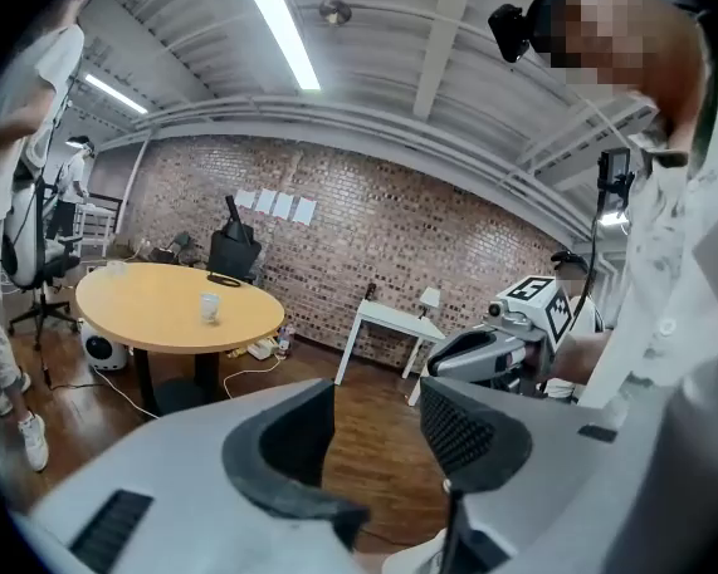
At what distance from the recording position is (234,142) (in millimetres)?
2016

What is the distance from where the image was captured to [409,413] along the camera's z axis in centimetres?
146.4

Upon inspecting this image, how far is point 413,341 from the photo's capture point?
6.897ft

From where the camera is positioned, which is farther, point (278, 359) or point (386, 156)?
point (386, 156)

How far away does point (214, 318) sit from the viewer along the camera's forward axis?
0.597m

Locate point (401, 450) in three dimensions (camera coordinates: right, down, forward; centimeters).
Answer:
(27.8, 114.9, 105.4)

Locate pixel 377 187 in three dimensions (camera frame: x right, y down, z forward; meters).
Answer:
(0.197, -1.114, 1.977)

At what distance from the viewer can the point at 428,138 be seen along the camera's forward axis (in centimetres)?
154.8

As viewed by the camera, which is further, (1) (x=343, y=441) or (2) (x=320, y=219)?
(2) (x=320, y=219)

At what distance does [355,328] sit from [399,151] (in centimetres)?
201.3

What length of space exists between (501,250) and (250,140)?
138.89 inches

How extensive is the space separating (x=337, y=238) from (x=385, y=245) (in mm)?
531

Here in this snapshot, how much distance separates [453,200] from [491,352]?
227.5 centimetres

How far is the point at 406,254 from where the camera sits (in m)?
2.022

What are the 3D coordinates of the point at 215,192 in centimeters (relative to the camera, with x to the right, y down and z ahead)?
(-193.3, -125.7, 209.7)

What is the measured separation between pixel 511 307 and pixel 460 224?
2.130m

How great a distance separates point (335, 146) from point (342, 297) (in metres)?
1.776

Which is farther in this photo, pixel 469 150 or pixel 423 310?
pixel 423 310

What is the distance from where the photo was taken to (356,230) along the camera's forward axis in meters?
2.036

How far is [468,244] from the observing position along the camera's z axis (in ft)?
6.432

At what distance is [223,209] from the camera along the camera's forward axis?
6.926ft

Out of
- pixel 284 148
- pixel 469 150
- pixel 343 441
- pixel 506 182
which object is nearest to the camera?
pixel 343 441

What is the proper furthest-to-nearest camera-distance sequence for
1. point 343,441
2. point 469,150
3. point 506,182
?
point 506,182, point 469,150, point 343,441
